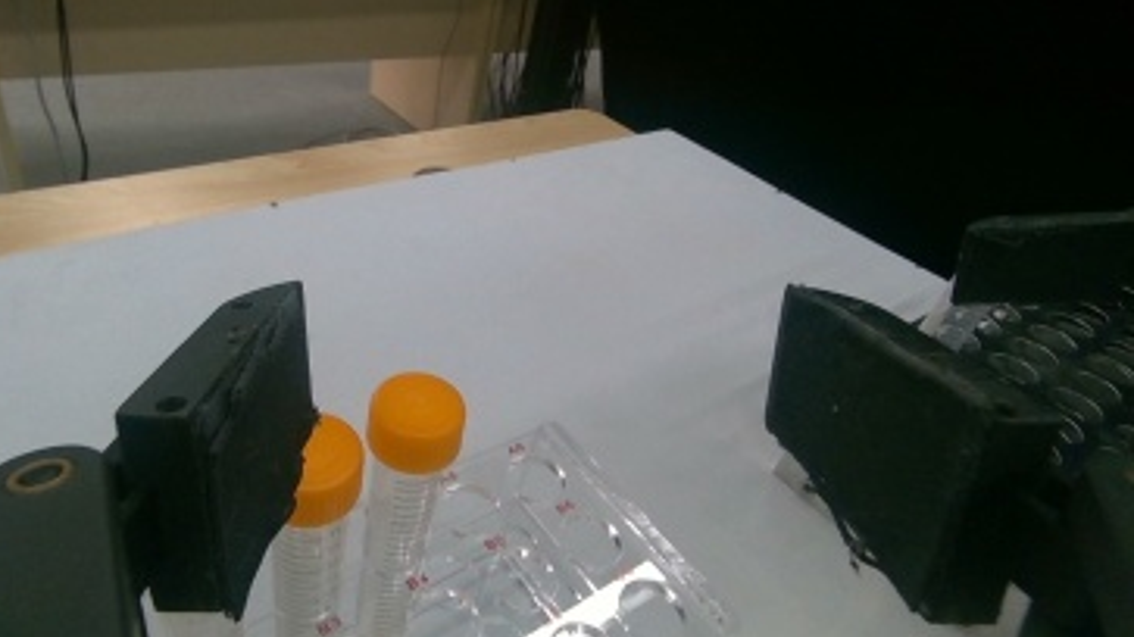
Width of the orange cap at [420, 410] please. 2.0 cm
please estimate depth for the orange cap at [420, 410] 14.5 cm
